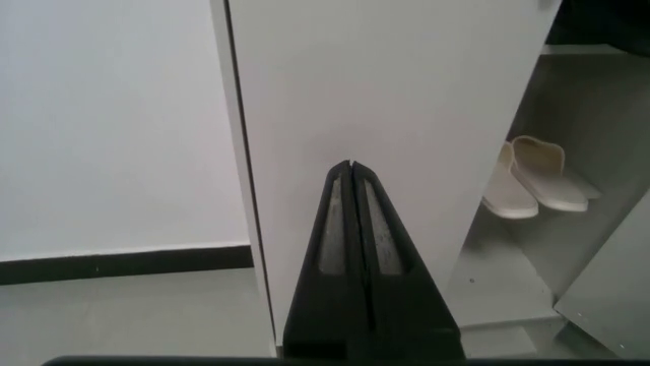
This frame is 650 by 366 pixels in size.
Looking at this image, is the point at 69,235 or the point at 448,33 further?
the point at 69,235

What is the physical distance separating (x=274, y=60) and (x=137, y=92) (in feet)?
1.11

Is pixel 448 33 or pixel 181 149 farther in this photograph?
pixel 181 149

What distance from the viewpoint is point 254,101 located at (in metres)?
0.22

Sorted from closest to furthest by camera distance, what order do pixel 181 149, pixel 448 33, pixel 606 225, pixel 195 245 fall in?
pixel 448 33
pixel 606 225
pixel 181 149
pixel 195 245

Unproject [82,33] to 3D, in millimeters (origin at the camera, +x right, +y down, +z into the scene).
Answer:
(-293, -188, 408)

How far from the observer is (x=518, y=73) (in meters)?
0.23

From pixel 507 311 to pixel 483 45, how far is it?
426 millimetres

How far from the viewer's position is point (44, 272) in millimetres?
628

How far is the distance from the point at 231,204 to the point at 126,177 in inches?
6.67

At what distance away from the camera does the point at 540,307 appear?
49.4 cm

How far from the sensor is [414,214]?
0.30 metres

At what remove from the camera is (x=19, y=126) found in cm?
47.0

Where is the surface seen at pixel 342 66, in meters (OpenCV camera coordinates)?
(0.013, -0.077, 0.214)

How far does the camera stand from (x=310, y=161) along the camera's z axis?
0.25 meters

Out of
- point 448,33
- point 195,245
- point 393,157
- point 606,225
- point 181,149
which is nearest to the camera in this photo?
point 448,33

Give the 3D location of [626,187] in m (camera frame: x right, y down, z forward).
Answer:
(0.356, 0.001, 0.386)

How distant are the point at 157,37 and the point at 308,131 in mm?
304

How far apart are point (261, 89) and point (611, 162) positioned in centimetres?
43.8

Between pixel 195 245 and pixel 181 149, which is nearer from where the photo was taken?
pixel 181 149

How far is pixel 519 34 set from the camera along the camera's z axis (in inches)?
8.49

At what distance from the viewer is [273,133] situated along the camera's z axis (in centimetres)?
23.5

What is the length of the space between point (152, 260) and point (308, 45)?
0.58 metres
